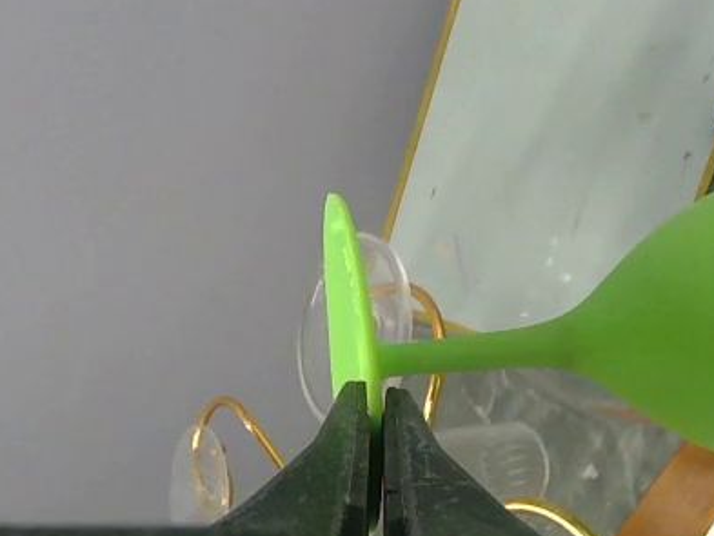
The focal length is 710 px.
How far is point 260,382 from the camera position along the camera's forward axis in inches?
28.16

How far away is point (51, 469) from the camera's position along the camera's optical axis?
0.650m

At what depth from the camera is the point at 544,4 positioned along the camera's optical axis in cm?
50.5

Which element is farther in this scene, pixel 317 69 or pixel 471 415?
pixel 471 415

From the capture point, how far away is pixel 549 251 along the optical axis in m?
0.510

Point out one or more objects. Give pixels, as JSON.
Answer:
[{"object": "gold wire rack", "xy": [264, 442]}]

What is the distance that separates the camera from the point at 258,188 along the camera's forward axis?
1.956 feet

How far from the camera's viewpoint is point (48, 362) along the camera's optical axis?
592 mm

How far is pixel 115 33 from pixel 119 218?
0.139 metres

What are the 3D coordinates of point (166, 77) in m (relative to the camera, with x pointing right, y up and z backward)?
(-0.134, 0.134, -0.515)

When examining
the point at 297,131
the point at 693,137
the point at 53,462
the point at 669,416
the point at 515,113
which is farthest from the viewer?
the point at 53,462

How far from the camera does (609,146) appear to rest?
0.494 meters

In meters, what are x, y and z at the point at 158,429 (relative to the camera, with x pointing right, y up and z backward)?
(-0.190, -0.156, -0.686)

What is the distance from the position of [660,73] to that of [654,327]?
388mm

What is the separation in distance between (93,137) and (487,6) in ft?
0.973

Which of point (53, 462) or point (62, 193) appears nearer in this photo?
point (62, 193)

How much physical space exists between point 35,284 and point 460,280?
0.324 metres

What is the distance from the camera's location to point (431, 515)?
8.0 centimetres
